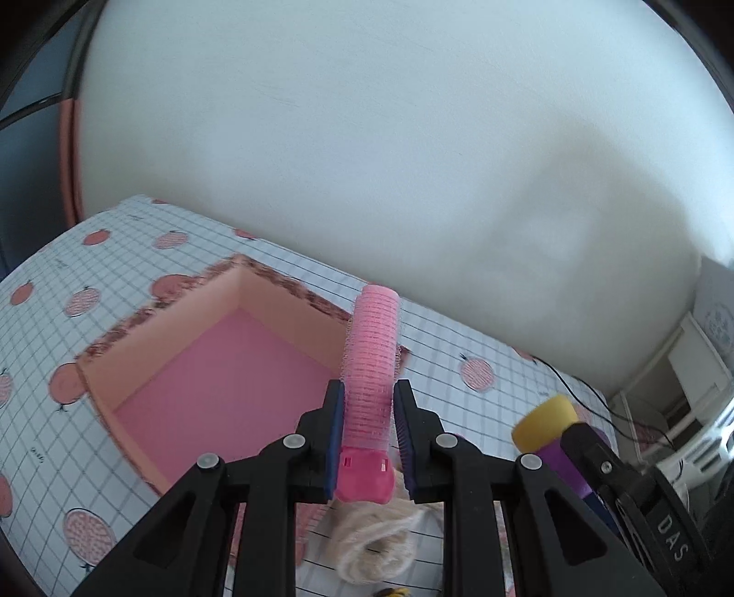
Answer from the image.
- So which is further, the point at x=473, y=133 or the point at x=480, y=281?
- the point at x=480, y=281
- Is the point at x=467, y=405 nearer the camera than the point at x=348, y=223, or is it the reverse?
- the point at x=467, y=405
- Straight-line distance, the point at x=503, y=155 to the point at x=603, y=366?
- around 20.6 in
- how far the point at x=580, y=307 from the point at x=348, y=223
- around 19.1 in
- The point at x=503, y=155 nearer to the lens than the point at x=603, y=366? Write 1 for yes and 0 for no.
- 1
